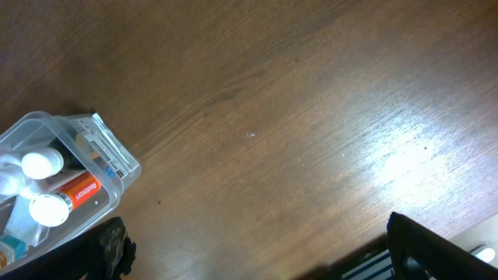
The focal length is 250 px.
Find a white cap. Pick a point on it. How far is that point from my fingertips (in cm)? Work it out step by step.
Where the fingertips would meet: at (246, 231), depth ≈ 9.5 cm
White cap: at (42, 162), depth ≈ 25.2 cm
Forward = object depth − fingertip depth = 25.2 − 9.5 = 15.7 cm
Right of the fingertips ≈ -20.6 cm
Down from the fingertips ≈ -1.1 cm
Straight-line distance = √(forward² + right² + down²) = √(15.7² + (-20.6)² + (-1.1)²) = 25.9 cm
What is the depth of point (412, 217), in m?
0.39
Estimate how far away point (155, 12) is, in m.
0.32
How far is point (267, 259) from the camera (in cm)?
41.0
